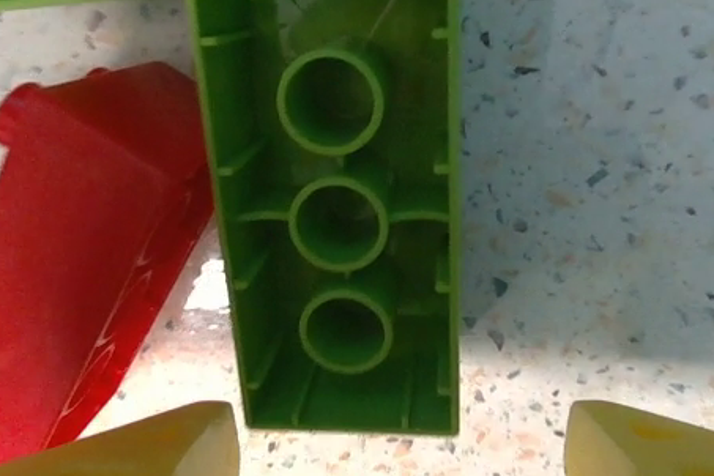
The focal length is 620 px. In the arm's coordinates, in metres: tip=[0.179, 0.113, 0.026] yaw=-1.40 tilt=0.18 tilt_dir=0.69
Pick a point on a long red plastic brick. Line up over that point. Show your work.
Long red plastic brick: pixel (82, 234)
Where the gripper would land: (400, 430)
Offset right in the picture ≈ -0.036 m
Offset up in the picture ≈ 0.036 m
Picture right, in the arm's axes = (cos(yaw), sin(yaw)) = (cos(-1.40), sin(-1.40)) = (0.170, -0.985)
Picture up, in the arm's axes = (-sin(yaw), cos(yaw)) = (0.985, 0.170)
Move = offset right × picture right + offset up × picture up = -0.036 × (0.170, -0.985) + 0.036 × (0.985, 0.170) = (0.029, 0.042) m
Goal = tip + move = (0.179, 0.113) + (0.029, 0.042) = (0.208, 0.155) m
Distance to move = √(0.029² + 0.042²) = 0.051 m
Lined up before the move (within 0.02 m)? 0.051 ≥ 0.02, so no
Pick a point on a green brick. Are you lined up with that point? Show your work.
Green brick: pixel (328, 191)
Where the gripper would land: (400, 430)
Offset right in the picture ≈ -0.010 m
Offset up in the picture ≈ 0.036 m
Picture right, in the arm's axes = (cos(yaw), sin(yaw)) = (cos(-1.40), sin(-1.40)) = (0.170, -0.985)
Picture up, in the arm's axes = (-sin(yaw), cos(yaw)) = (0.985, 0.170)
Move = offset right × picture right + offset up × picture up = -0.010 × (0.170, -0.985) + 0.036 × (0.985, 0.170) = (0.034, 0.016) m
Goal = tip + move = (0.179, 0.113) + (0.034, 0.016) = (0.213, 0.129) m
Distance to move = √(0.034² + 0.016²) = 0.038 m
Lined up (within 0.02 m)? 0.038 ≥ 0.02, so no
